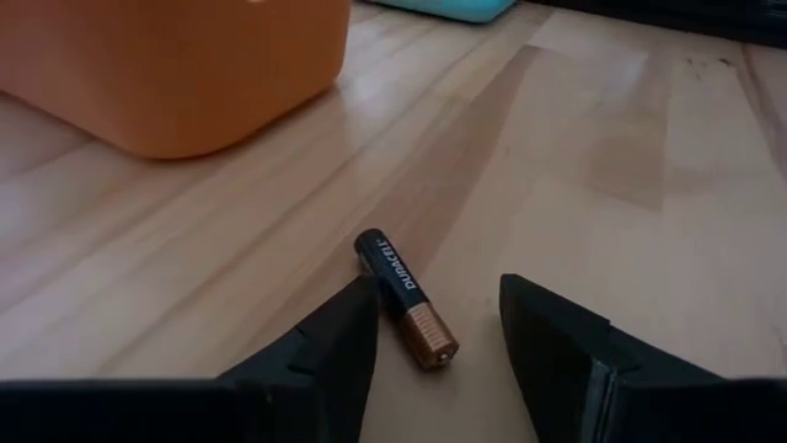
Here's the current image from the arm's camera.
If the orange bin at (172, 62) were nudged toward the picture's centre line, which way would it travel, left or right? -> right
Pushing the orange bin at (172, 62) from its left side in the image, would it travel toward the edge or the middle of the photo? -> the middle
